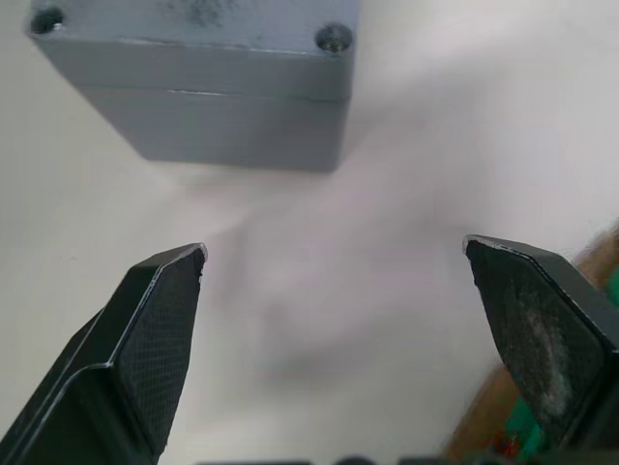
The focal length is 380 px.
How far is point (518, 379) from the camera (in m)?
0.077
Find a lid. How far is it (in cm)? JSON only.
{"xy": [208, 23], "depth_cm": 7.8}
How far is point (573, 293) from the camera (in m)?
0.065
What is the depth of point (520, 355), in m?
0.076
